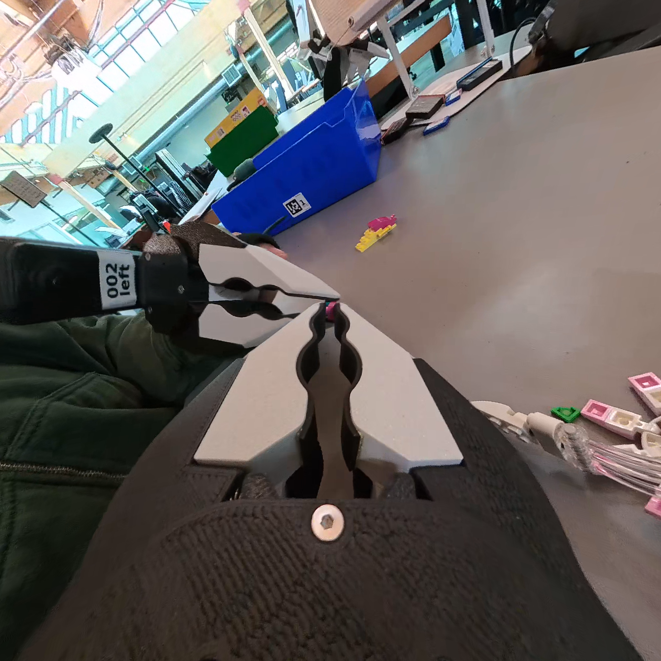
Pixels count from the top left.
Along the viewing direction, how far away is the spot at (137, 97), in feet? Round it. Answer in a sentence.
The camera sees the spot at (137, 97) at a depth of 16ft.
Tell me the distance from the camera to the spot at (20, 193). (Unit: feet) Round it. Answer in a sentence.
Relative to the camera, the spot at (20, 193) sits at a depth of 11ft.
How much more distant from the viewpoint is the spot at (127, 4) than the spot at (647, 181), in feet? Round it. Answer in a sentence.
Relative to the spot at (647, 181), the spot at (127, 4) is further back by 13ft.
Where along the depth axis is the spot at (35, 53), counting from the camera, in feet? Round it. Answer in a sentence.
In camera coordinates, the spot at (35, 53) has a depth of 13ft.
Is the spot at (635, 494) in front of the spot at (415, 513), as seen from the camera? True or false?
false
How far is the spot at (20, 193) away from the spot at (647, 181), in feet? Round it. Answer in a sentence.
Going straight from the spot at (20, 193) to the spot at (647, 181) covers 17ft.
